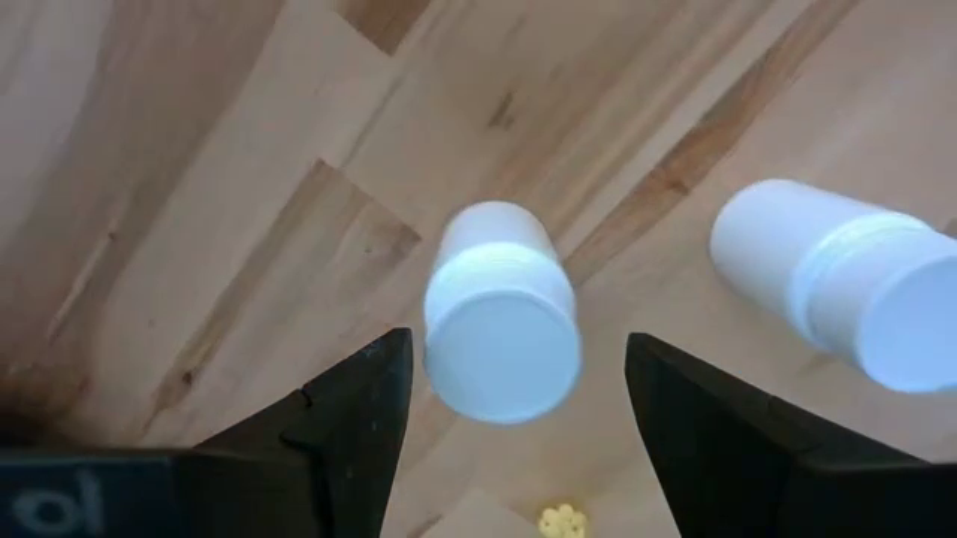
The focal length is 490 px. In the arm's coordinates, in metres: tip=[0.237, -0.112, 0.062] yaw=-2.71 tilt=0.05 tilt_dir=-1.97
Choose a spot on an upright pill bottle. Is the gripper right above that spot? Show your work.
Upright pill bottle: pixel (501, 332)
Where the gripper would land: (526, 357)
Gap right in the image ≈ -0.007 m
Gap up in the image ≈ 0.011 m
Image right, in the arm's axes = (cos(yaw), sin(yaw)) = (cos(-2.71), sin(-2.71)) = (-0.908, -0.418)
Image up, in the arm's axes = (-sin(yaw), cos(yaw)) = (0.418, -0.908)
Move = gap right · image right + gap up · image up = -0.007 · (-0.908, -0.418) + 0.011 · (0.418, -0.908) = (0.011, -0.007) m
Goal = tip + move = (0.237, -0.112) + (0.011, -0.007) = (0.248, -0.119) m
Length of the move = √(0.011² + (-0.007)²) = 0.013 m
Lined up (within 0.02 m)? 0.013 < 0.02, so yes
